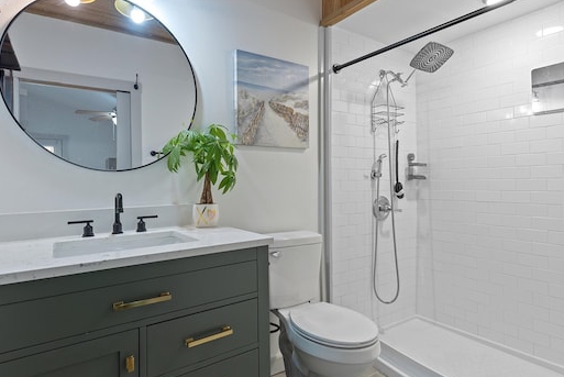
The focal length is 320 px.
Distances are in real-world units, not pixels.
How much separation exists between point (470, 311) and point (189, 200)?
229cm

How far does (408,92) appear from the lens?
2813 millimetres

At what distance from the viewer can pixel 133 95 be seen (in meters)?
1.55

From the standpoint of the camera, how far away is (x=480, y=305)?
2.49m

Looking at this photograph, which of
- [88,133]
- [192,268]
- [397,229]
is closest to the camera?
[192,268]

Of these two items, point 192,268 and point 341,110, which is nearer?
point 192,268

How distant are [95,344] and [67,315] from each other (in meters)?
0.12

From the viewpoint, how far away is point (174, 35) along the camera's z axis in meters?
1.65

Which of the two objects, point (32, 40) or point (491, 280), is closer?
point (32, 40)

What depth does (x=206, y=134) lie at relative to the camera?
5.32 ft

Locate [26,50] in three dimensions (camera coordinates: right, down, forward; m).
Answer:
(-1.11, -0.60, 1.30)

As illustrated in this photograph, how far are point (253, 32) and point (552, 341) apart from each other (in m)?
2.74

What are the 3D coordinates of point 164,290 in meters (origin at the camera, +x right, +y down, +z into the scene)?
(-0.40, 0.34, 1.06)

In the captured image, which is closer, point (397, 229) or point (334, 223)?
point (334, 223)

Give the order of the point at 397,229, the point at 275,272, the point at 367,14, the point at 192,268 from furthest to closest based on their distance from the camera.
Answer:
the point at 397,229 > the point at 367,14 > the point at 275,272 > the point at 192,268

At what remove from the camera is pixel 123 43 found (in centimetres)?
151

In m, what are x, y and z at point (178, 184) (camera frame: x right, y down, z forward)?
(-0.56, -0.03, 1.69)

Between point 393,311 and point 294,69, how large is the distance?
6.71ft

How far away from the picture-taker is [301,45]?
86.1 inches

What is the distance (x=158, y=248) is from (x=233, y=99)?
108cm

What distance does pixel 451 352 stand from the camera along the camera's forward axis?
7.49 feet

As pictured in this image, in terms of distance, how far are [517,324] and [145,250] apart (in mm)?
2536

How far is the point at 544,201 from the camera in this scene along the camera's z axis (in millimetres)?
2195
